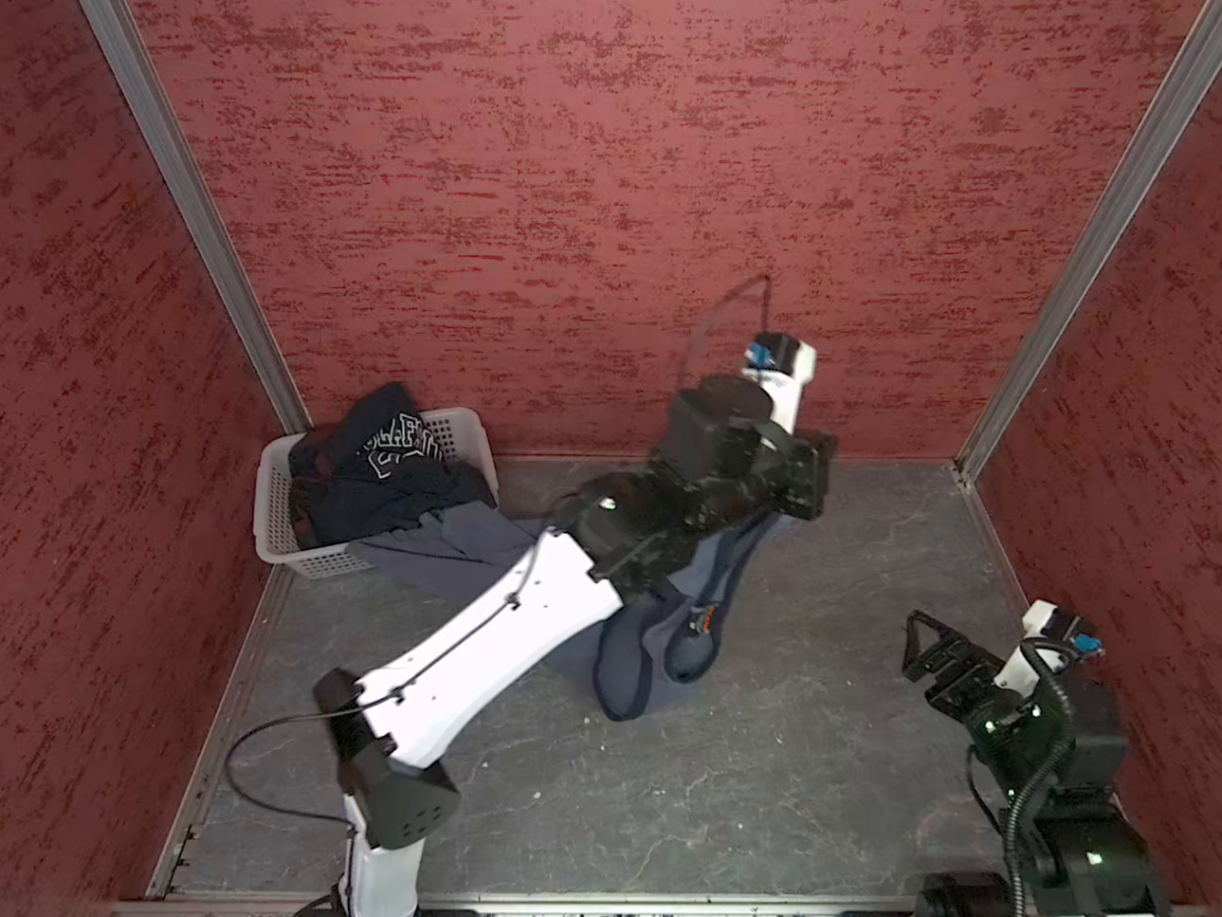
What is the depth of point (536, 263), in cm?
97.0
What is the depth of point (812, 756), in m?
0.901
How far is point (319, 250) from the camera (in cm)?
96.6
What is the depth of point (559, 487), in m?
1.203
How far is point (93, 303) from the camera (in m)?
0.743
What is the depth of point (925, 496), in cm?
119.7
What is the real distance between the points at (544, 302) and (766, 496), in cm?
61.0
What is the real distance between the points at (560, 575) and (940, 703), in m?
0.416
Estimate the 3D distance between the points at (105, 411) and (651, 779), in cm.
76.9
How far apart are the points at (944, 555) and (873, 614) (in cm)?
18.3
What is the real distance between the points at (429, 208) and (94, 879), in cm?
88.3
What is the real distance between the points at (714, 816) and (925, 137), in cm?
87.9
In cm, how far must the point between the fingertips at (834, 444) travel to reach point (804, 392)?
10.3
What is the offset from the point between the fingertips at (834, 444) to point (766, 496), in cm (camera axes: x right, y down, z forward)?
-8.5, 5.3, -9.4
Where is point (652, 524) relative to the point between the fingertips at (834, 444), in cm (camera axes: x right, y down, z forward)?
-18.0, 7.6, -17.2
